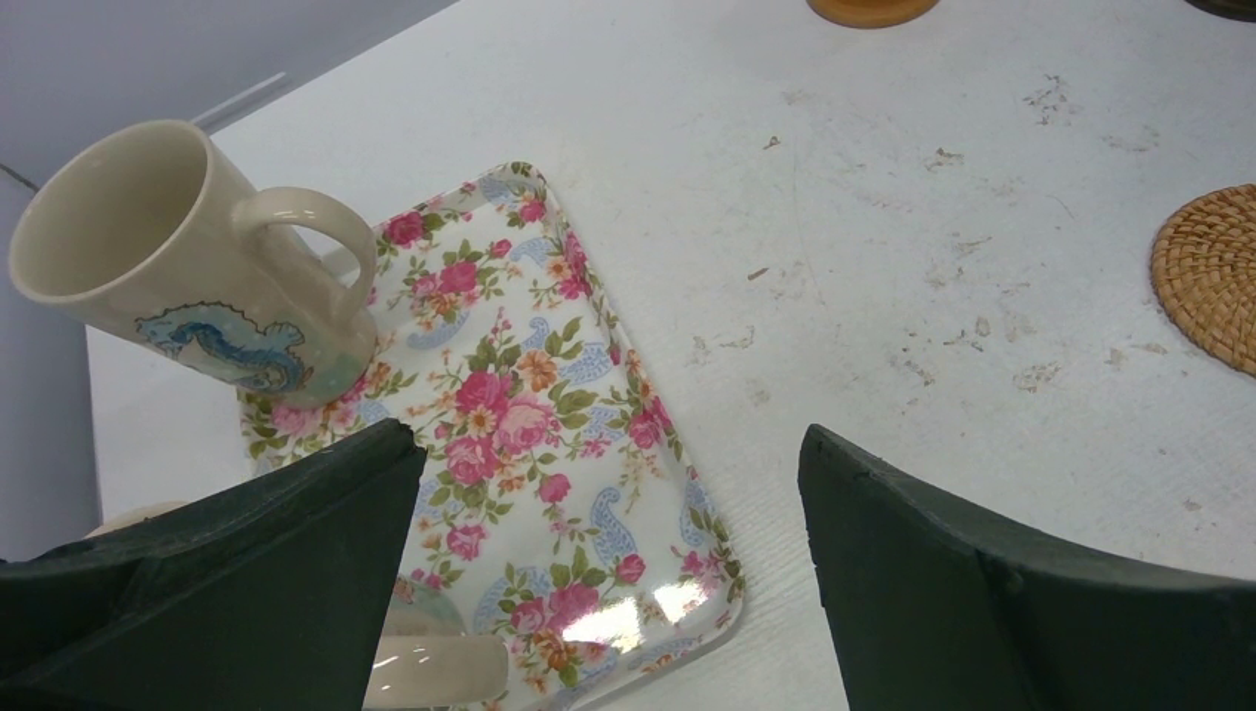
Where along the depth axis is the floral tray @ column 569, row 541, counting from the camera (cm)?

30.2

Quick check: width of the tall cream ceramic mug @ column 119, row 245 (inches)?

3.4

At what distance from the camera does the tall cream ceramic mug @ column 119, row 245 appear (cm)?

29.4

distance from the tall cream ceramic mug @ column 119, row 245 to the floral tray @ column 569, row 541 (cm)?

25.1

